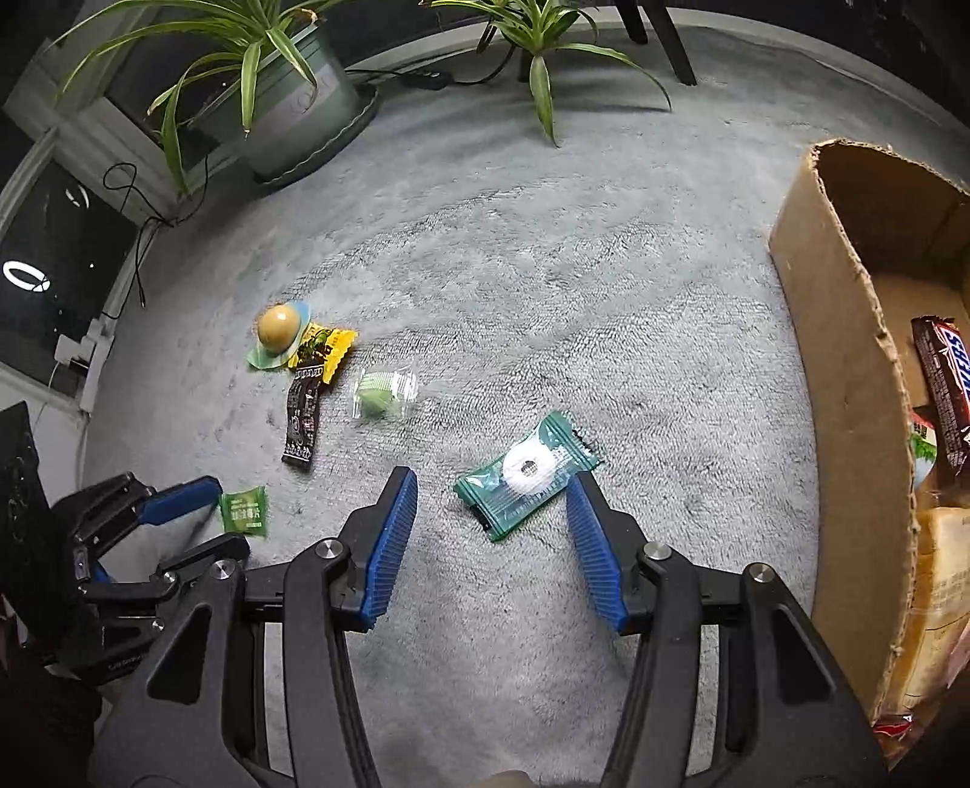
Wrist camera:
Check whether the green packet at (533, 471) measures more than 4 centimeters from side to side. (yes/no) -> no
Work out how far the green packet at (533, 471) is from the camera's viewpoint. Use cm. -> 13.0
